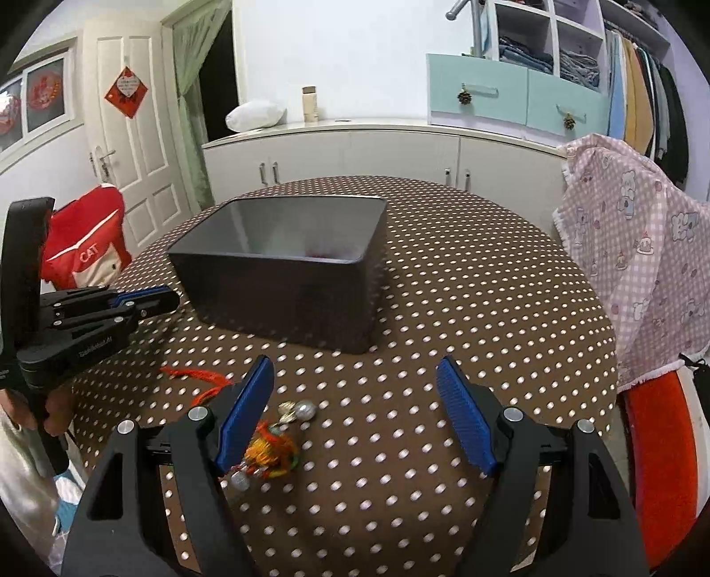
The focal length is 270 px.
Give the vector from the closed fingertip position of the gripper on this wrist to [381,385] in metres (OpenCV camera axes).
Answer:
(0.015, 0.018, 0.021)

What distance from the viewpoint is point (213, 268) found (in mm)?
151

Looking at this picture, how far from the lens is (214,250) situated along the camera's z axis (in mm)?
147

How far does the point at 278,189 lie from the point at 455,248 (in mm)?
330

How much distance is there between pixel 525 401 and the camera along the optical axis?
0.13 meters

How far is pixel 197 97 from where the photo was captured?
1.69m

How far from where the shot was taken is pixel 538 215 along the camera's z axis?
0.81m

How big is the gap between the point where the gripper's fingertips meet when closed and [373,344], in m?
0.05

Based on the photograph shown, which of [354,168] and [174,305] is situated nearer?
[174,305]

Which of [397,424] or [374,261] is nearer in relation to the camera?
[397,424]

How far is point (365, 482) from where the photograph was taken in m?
0.11

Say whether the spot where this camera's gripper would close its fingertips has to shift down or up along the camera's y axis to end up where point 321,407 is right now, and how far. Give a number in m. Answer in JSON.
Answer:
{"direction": "down", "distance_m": 0.028}

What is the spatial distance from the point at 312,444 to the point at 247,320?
3.58 inches

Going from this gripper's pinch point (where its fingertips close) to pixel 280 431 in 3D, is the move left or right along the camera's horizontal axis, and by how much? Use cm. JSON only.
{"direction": "left", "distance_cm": 4.0}

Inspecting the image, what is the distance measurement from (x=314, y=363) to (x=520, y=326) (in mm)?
148

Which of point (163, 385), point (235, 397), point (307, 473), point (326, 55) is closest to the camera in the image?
point (235, 397)

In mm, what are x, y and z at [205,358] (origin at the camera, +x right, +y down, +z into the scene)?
(-104, 48, 167)

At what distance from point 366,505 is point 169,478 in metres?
0.11

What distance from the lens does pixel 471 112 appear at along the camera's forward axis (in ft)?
2.50

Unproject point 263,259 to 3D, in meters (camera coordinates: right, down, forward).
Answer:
(-0.047, -0.016, 0.137)

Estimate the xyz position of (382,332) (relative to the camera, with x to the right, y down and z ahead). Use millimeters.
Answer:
(19, 28, 182)

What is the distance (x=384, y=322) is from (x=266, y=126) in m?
1.45

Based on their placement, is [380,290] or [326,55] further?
[326,55]

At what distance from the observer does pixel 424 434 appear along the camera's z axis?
125mm

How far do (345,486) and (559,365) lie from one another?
0.509 ft

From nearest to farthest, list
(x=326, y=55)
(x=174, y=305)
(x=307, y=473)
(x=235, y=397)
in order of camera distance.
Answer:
(x=235, y=397) → (x=307, y=473) → (x=174, y=305) → (x=326, y=55)

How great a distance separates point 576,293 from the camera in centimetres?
19.3
